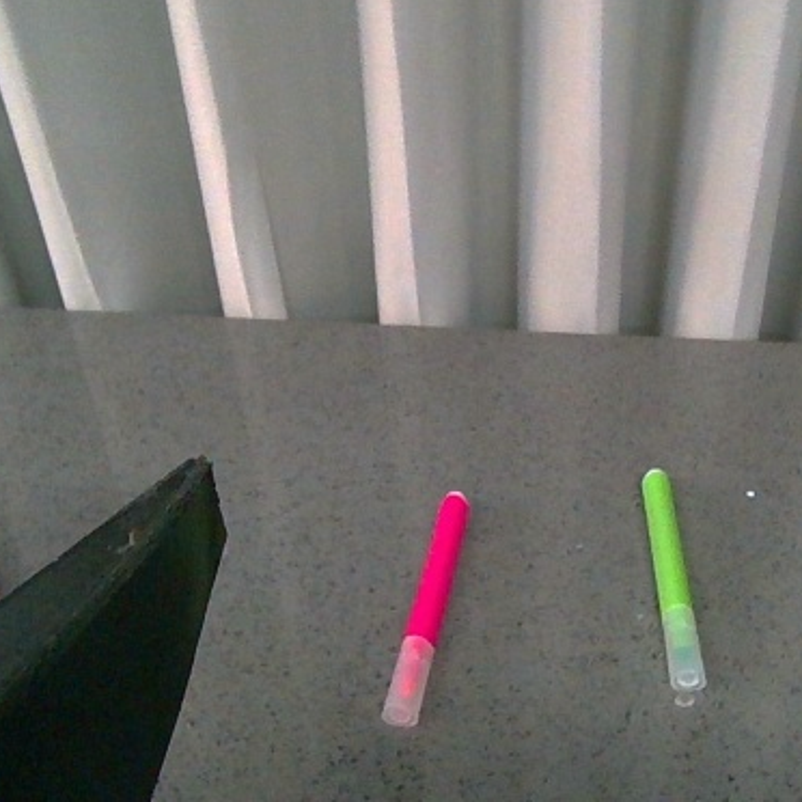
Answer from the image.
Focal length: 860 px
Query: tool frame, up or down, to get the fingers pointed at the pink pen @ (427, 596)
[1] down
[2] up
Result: [1] down
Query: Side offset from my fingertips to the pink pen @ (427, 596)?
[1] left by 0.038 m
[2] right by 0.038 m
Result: [1] left by 0.038 m
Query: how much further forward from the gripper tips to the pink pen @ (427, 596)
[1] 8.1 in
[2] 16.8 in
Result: [1] 8.1 in
